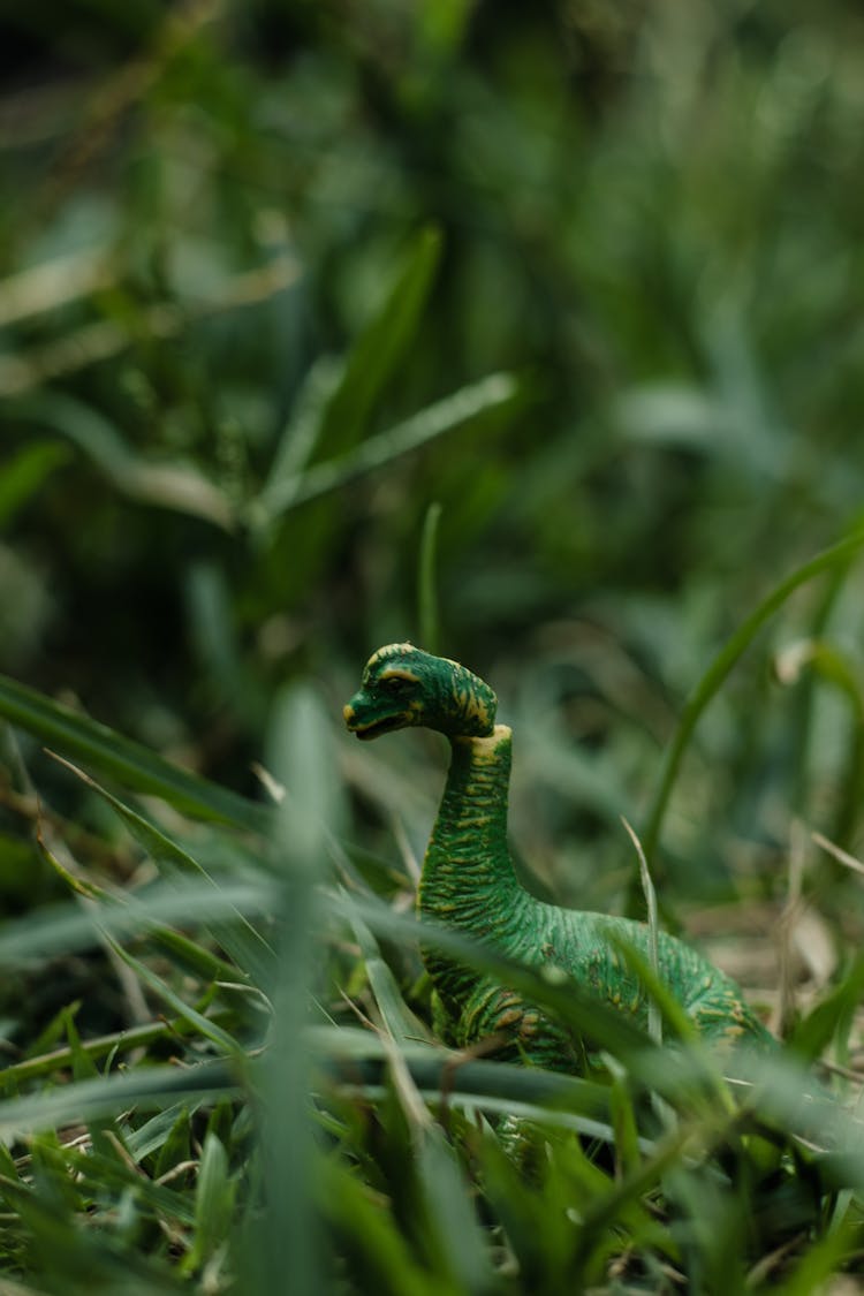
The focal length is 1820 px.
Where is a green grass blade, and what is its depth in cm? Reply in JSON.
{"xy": [398, 441], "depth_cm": 42.5}
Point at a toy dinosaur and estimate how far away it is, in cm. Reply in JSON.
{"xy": [500, 895], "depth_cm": 26.6}
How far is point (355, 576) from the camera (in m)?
0.50
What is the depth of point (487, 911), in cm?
26.4
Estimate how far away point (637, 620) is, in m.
0.50
